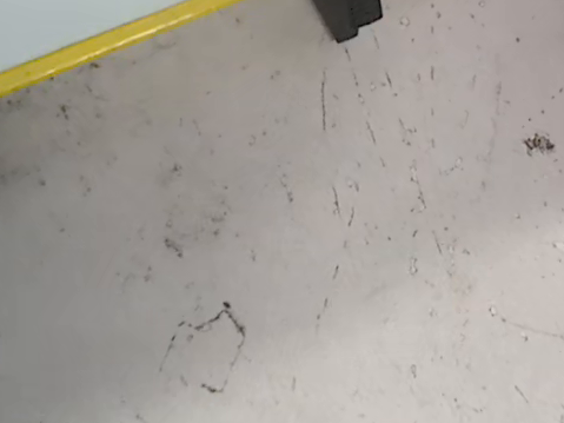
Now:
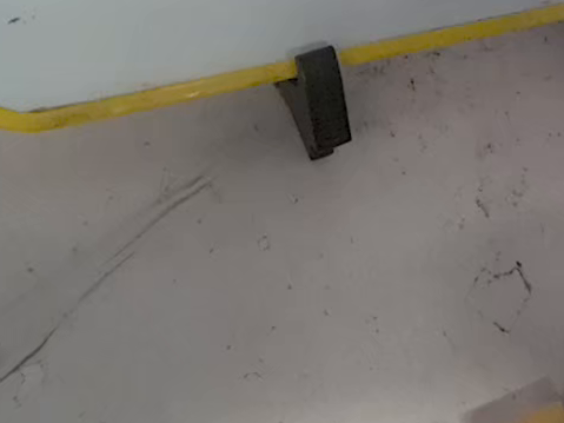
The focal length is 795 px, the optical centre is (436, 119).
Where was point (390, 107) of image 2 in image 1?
[36, 149]
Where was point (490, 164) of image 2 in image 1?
[179, 190]
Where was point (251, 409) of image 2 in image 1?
out of view
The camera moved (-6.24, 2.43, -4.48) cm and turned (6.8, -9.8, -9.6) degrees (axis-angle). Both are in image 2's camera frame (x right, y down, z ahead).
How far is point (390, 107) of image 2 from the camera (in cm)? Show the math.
In image 1: (36, 149)
Lens distortion: small
With the camera's turn undone = (36, 149) rotated by (-6.8, 9.8, 9.6) degrees = (185, 186)
Shift in x = 185 - 390 = -205 px
Pixels from centre = 185 - 436 = -251 px
Depth = (focal length · move right - pixels from centre · move ahead) / shift = (795 · (-6.24) - (-251) · (-4.48)) / (-205) = (-4960.8 - 1124.48) / (-205) = -6085.28 / (-205) = 29.7 cm
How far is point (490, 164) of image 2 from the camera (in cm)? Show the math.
In image 1: (179, 190)
Lens distortion: small
With the camera's turn undone = (179, 190) rotated by (-6.8, 9.8, 9.6) degrees = (304, 250)
Shift in x = 304 - 490 = -186 px
Pixels from centre = 304 - 436 = -132 px
Depth = (focal length · move right - pixels from centre · move ahead) / shift = (795 · (-6.24) - (-132) · (-4.48)) / (-186) = (-4960.8 - 591.36) / (-186) = -5552.16 / (-186) = 29.9 cm
